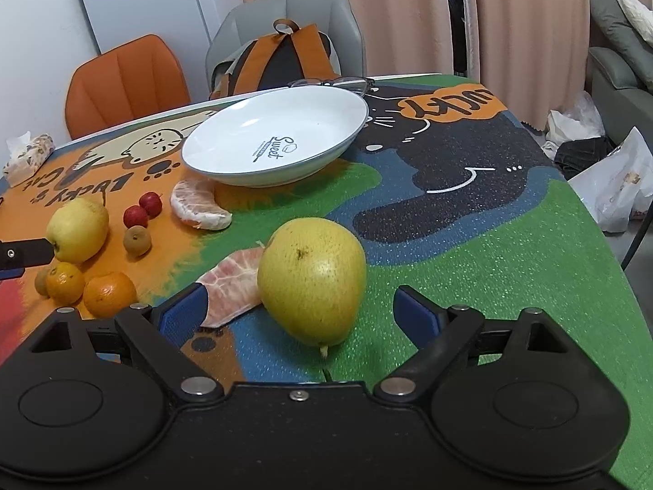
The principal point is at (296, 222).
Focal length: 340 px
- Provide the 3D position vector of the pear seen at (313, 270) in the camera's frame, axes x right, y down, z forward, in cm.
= (0.7, 3.2, 16.6)
